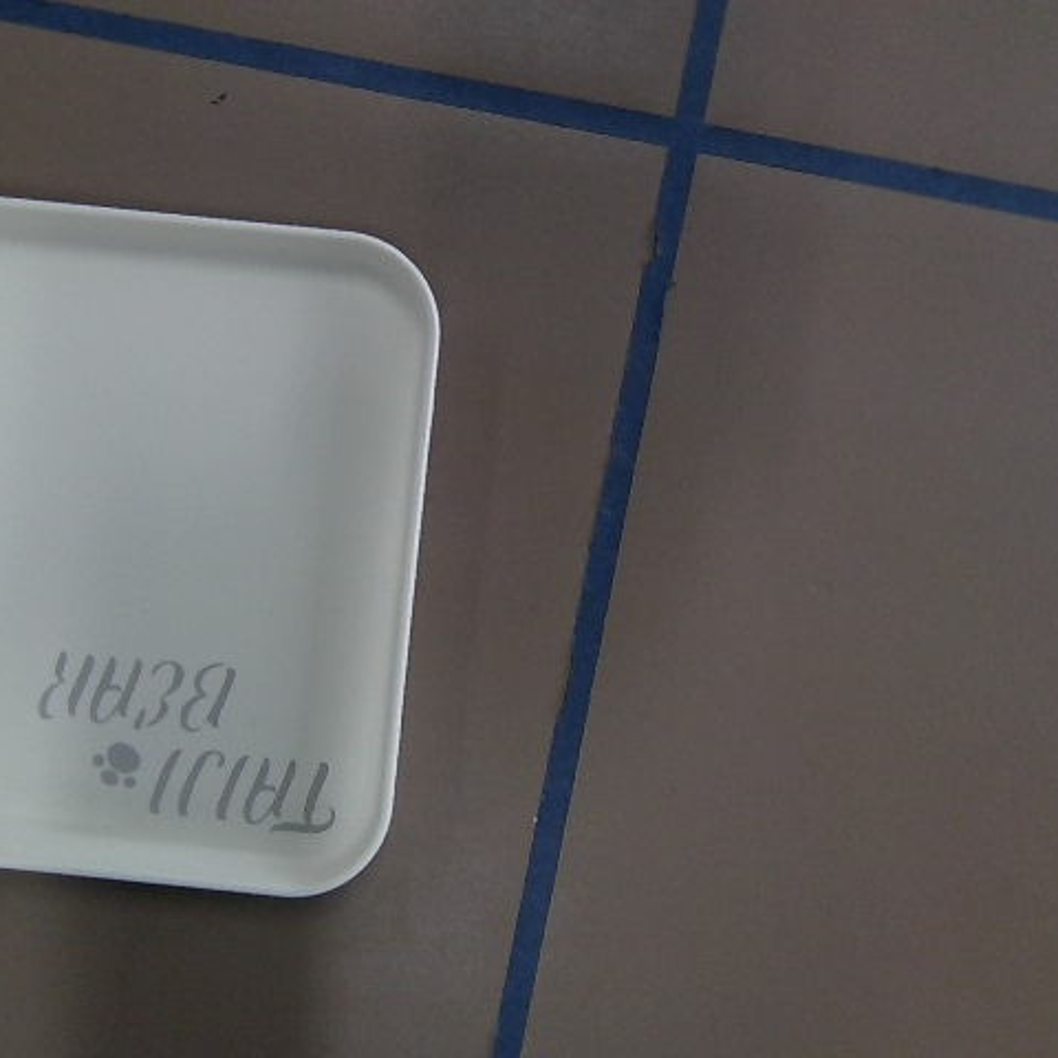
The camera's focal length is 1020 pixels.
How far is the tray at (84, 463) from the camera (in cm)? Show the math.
Physical size ~ 22.5 cm
Edges: (30, 870), (96, 209)
Size in pixels = sqrt((96 - 30)**2 + (870 - 209)**2) = 664 px
Distance = focal length * physical size / size in pixels = 1020 * 22.5 / 664 = 34.6 cm
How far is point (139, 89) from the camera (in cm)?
34.8
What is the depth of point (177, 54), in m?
0.348
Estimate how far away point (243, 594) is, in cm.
35.0
